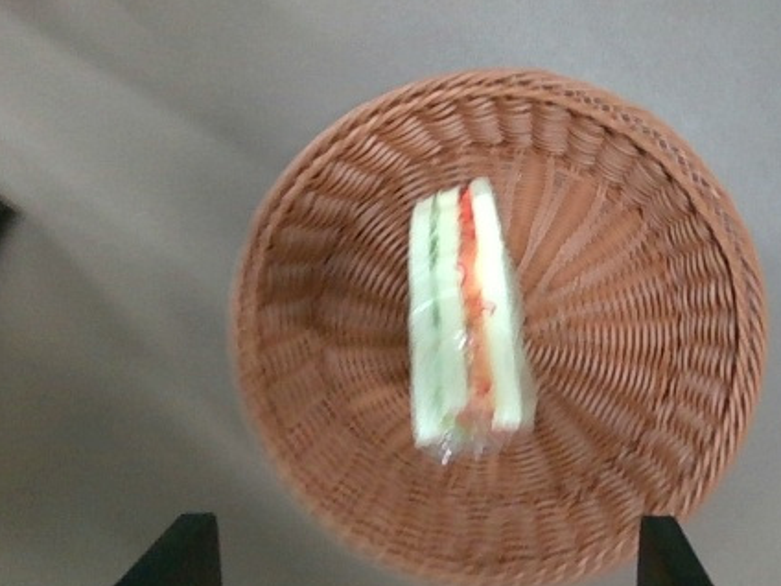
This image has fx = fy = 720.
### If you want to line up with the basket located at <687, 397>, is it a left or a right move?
right

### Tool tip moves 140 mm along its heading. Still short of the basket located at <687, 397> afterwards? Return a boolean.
True

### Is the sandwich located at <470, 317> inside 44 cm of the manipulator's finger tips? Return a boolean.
True

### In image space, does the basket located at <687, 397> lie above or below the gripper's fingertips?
Above

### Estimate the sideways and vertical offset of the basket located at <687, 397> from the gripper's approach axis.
130 mm to the right, 48 mm down

